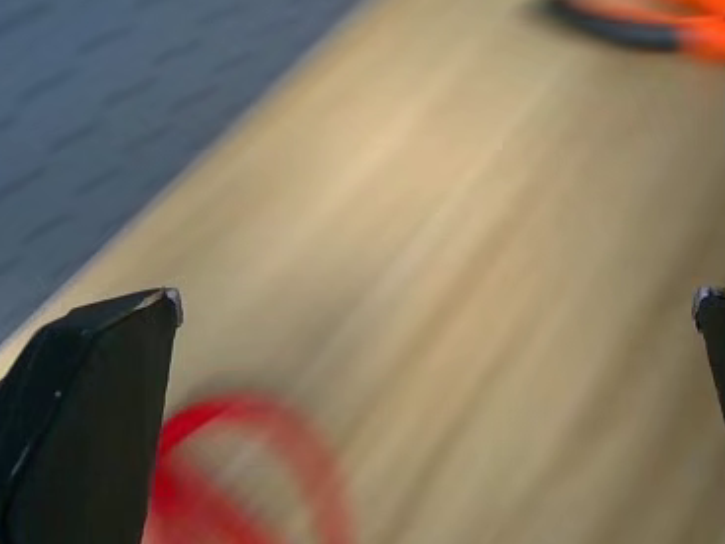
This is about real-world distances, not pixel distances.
The vector from the point at 71,111 to the point at 564,83 has a length of eight inches.
Measured in 3D, the distance from the point at 668,2 to the point at 274,71 is seven inches.
The point at 314,79 lies at roughly thirteen inches from the camera.
Relative to the camera, the point at 377,340 sits at a depth of eleven inches.
The point at 274,71 has a depth from the camera of thirteen inches.
